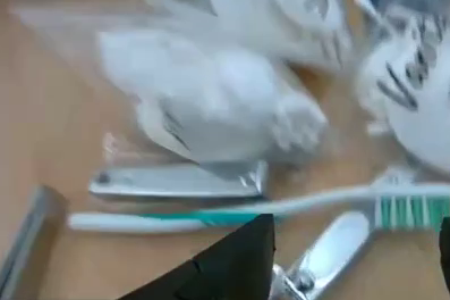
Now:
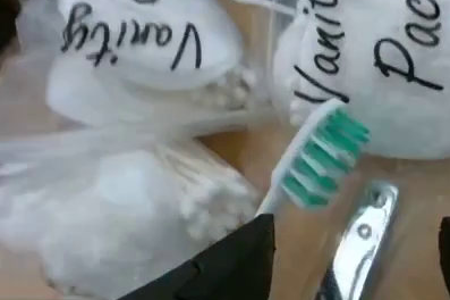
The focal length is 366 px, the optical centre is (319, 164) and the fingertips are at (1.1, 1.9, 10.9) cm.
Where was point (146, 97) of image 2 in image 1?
[274, 17]
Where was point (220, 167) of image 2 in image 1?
[305, 94]
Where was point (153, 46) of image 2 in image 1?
out of view
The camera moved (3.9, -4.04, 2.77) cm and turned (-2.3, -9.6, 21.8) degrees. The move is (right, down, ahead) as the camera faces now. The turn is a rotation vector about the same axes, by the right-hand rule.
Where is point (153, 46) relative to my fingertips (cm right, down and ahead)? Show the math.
Same point in image 1: out of view, so can't triangulate
Estimated depth ≈ 12.3 cm
Right of the camera = (x − centre x) × depth / focal length = (153 − 319) × 12.3 / 366 = -5.6 cm
Down from the camera = (y − centre y) × depth / focal length = (46 − 164) × 12.3 / 366 = -4.0 cm
From the fingertips = (right, down, depth) − fingertips = (-5.6, -4.0, 12.3) − (1.1, 1.9, 10.9) = (-6.7, -5.9, 1.4) cm
Between the fingers? no
